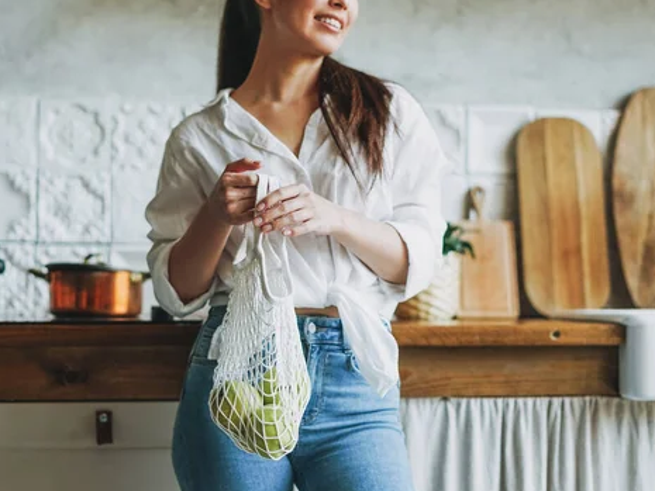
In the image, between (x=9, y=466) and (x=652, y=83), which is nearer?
(x=9, y=466)

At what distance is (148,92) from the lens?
84.7 inches

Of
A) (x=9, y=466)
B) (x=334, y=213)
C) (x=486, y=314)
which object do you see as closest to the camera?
(x=334, y=213)

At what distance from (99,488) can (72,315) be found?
0.31m

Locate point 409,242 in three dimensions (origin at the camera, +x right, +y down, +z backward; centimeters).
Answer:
(11, 0, -132)

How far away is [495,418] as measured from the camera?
1656 mm

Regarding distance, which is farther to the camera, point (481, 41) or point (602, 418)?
point (481, 41)

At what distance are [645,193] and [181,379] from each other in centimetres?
117

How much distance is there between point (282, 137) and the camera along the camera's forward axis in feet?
4.64

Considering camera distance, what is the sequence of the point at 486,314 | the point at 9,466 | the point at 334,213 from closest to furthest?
the point at 334,213 → the point at 9,466 → the point at 486,314

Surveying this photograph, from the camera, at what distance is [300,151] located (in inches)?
54.5

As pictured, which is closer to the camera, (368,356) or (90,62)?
(368,356)

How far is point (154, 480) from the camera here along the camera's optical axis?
1.63m

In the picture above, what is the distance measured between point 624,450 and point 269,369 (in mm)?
762

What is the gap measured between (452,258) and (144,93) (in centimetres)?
76

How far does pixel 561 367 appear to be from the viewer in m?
1.66

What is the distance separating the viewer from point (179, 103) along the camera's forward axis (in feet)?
7.06

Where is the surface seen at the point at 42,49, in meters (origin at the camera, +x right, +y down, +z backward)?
(-0.62, -0.42, -2.13)

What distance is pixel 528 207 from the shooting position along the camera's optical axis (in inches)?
86.1

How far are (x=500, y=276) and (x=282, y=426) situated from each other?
1.07m

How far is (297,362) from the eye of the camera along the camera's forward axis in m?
1.22

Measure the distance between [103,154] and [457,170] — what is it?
2.56 ft

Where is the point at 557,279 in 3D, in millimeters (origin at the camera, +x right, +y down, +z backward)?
(503, 74, -2173)
